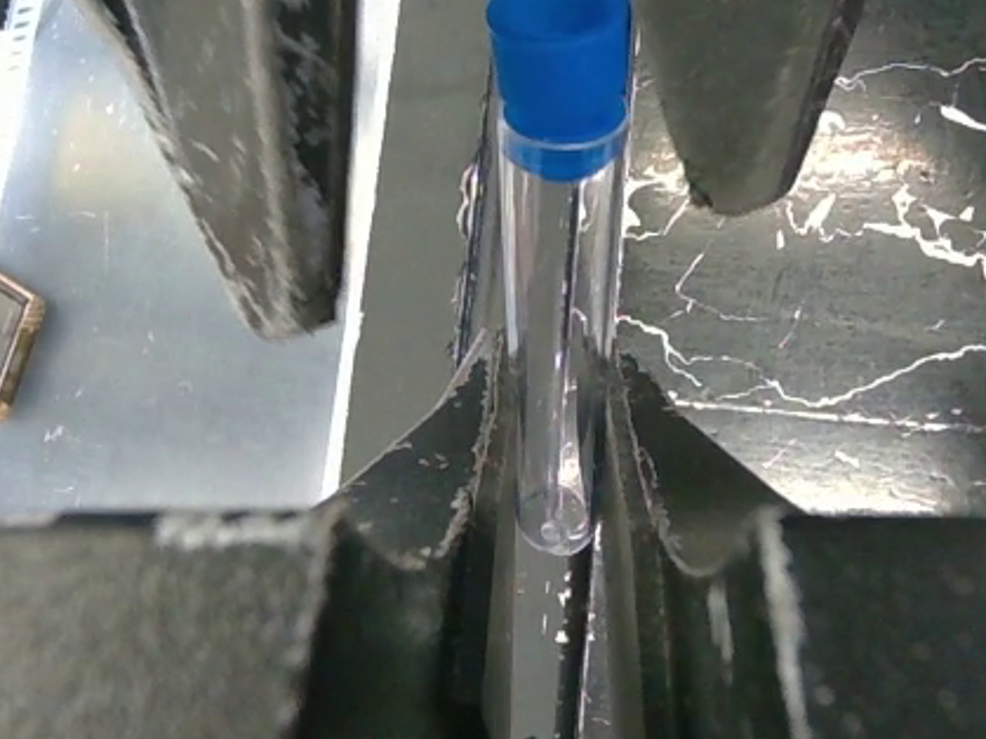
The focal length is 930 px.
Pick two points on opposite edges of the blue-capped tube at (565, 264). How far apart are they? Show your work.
Real span: about 1.2 cm
Edges: (504, 264), (617, 264)
Span in the image = 617 - 504 = 113 px
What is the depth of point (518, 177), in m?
0.089
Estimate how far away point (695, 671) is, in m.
0.051
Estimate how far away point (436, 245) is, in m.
0.401
